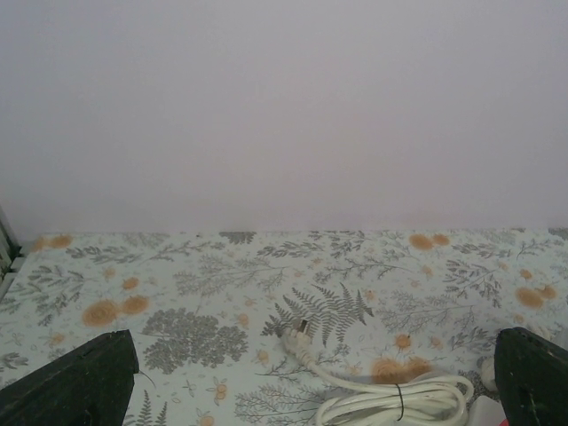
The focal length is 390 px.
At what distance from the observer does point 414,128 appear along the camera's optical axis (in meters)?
0.54

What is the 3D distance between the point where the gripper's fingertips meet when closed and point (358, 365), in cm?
40.5

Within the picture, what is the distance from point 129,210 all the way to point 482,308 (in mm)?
541

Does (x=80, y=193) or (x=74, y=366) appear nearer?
(x=74, y=366)

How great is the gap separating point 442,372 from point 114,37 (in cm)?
54.4

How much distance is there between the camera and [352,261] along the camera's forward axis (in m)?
0.60

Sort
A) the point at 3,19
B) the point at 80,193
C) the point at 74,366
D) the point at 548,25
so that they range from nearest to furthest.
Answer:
1. the point at 74,366
2. the point at 3,19
3. the point at 548,25
4. the point at 80,193

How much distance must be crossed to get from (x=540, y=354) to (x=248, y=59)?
1.473 ft

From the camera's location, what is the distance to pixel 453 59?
18.81 inches

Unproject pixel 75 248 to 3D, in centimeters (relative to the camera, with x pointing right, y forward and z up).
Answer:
(-30.4, 57.6, -5.2)

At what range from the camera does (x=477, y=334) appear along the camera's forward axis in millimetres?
507

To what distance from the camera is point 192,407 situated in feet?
1.35

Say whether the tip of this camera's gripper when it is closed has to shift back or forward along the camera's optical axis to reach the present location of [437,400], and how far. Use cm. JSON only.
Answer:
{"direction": "forward", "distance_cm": 30.1}

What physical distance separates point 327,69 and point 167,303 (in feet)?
1.19

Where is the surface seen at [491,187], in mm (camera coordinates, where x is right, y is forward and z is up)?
(350, 627, 43)

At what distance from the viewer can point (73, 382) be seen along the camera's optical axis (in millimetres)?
74

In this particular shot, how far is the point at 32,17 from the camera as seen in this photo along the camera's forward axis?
1.351 feet

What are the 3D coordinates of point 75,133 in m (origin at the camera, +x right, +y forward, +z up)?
(-0.264, 0.500, 0.101)

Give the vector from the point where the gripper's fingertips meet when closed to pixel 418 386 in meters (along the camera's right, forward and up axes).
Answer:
(0.136, 0.305, -0.150)

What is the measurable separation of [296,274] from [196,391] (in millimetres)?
213

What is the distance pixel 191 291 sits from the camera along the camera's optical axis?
0.53 metres

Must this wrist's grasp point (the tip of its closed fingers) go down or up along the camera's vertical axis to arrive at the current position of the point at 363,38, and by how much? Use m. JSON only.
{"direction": "up", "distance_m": 0.243}

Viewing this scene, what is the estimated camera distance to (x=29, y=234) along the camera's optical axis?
595 mm

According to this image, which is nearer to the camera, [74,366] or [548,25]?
[74,366]

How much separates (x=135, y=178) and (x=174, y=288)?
0.537ft

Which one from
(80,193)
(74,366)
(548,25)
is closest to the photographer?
(74,366)

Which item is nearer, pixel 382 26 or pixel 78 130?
pixel 382 26
